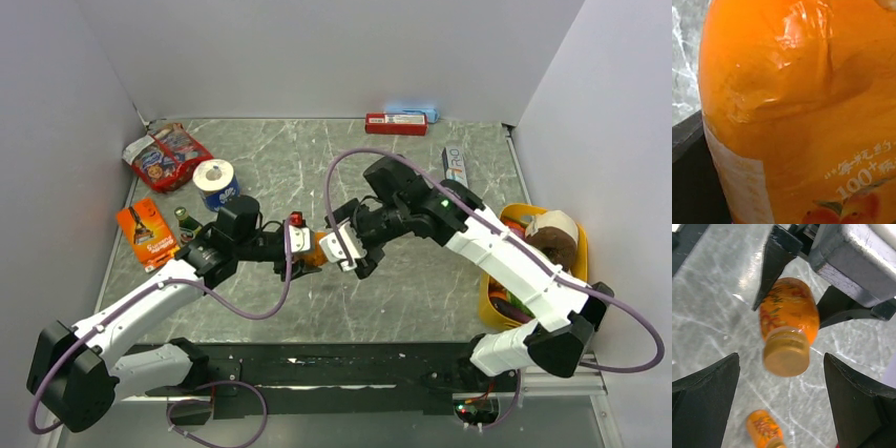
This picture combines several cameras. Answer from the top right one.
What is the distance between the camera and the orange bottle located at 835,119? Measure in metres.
Maybe 0.090 metres.
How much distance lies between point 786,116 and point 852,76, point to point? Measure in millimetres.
Straight line: 15 millimetres.
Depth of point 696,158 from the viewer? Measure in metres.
I'd say 0.108 metres.
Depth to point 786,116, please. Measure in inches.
Maybe 3.5 inches.
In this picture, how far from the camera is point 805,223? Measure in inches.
Around 4.1 inches.
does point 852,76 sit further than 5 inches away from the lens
No.
